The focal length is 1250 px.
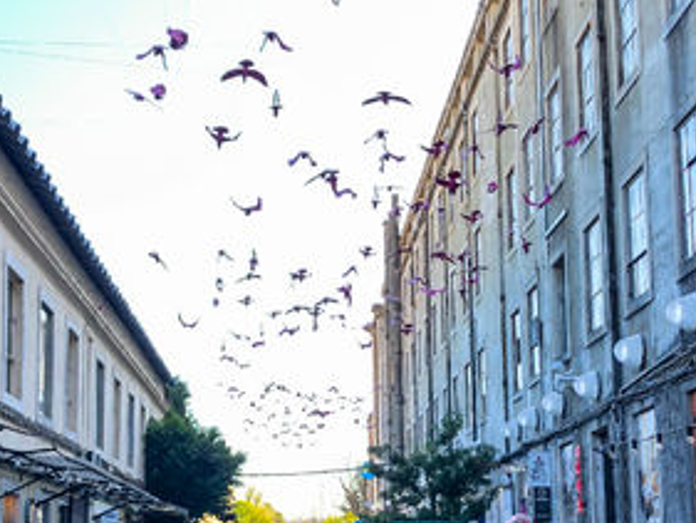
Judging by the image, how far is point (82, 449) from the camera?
28242 millimetres

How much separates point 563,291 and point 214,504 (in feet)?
72.9

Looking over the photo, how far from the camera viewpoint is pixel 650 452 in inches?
728

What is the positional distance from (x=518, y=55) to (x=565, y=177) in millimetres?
5907

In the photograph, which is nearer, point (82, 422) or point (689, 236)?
point (689, 236)

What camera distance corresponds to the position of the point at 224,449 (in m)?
44.2

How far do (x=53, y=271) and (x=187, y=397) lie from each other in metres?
33.3

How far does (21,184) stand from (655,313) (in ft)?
36.6

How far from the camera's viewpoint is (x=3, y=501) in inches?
795

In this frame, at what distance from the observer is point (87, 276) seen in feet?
95.2

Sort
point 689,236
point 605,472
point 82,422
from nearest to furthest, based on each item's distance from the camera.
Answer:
point 689,236 < point 605,472 < point 82,422

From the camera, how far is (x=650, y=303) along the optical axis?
18.6 metres

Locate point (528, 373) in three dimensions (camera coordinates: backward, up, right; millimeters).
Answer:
(-27339, -2454, 3956)

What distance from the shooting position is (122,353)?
35759 millimetres

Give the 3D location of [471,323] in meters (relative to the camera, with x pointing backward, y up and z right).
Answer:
(-34.84, -1.74, 3.44)

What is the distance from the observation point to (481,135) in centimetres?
3342

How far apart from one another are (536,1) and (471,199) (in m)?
9.40

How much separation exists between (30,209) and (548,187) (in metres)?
10.1

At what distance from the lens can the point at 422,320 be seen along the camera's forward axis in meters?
48.1

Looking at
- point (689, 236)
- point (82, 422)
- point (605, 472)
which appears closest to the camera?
point (689, 236)

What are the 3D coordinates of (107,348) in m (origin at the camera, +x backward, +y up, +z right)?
(-33.09, -2.32, -6.43)

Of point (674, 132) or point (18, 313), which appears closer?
point (674, 132)
